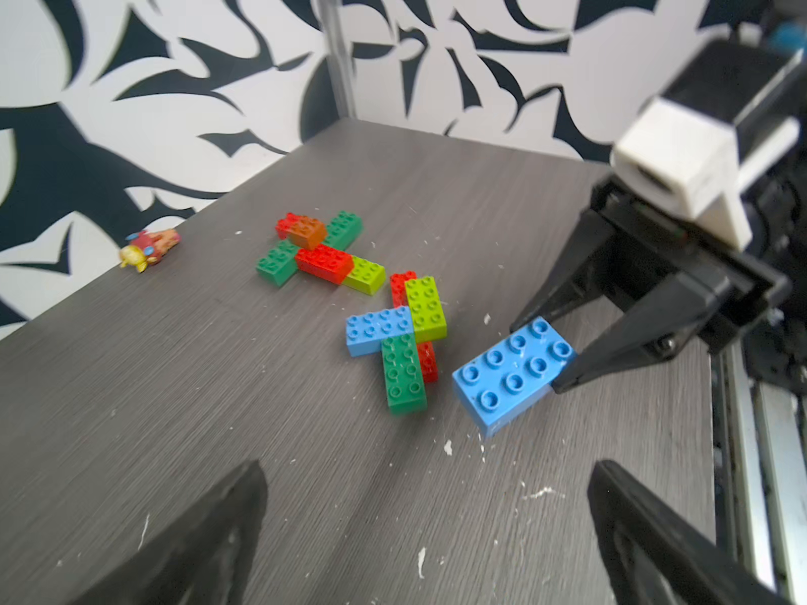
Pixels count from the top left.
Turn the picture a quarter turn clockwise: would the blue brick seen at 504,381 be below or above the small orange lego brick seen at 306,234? below
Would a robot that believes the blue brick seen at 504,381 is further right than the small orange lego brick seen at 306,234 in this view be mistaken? no
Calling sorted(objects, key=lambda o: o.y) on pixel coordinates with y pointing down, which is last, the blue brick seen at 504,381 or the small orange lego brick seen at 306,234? the blue brick
